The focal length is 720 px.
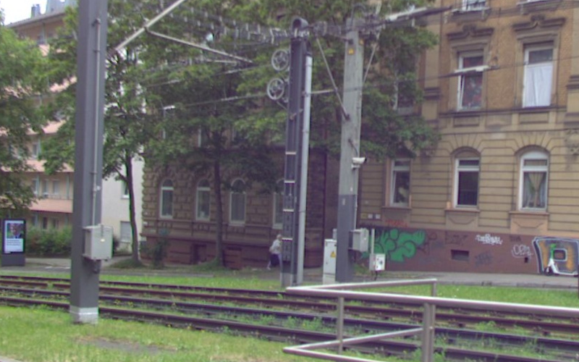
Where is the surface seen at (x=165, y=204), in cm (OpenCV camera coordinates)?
(-668, 127, 3969)

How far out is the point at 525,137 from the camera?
2464 cm

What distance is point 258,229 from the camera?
111 ft

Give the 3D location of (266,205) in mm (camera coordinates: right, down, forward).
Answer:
(-987, 1124, 33377)

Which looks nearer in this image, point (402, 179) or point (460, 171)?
point (460, 171)

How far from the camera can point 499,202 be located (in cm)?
2523

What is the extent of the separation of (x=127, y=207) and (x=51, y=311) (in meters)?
32.7

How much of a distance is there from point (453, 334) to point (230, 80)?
2047 cm

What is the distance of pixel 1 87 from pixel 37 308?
94.1 feet

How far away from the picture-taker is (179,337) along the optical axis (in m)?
10.9

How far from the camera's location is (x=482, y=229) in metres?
25.6

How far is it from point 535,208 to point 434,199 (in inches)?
155

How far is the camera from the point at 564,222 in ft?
77.3

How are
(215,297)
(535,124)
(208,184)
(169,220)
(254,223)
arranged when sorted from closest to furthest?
(215,297)
(535,124)
(254,223)
(208,184)
(169,220)

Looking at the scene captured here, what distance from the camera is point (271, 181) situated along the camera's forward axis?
28.9 m

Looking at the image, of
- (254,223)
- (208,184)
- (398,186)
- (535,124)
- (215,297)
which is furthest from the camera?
(208,184)

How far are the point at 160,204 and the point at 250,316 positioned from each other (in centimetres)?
2727

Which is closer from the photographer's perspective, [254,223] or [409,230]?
[409,230]

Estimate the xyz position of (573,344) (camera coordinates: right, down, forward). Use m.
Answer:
(3.97, 2.22, 9.73)

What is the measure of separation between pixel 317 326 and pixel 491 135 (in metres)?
16.5

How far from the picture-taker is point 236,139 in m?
28.7

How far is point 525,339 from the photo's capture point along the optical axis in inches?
361

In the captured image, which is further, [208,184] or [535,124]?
[208,184]
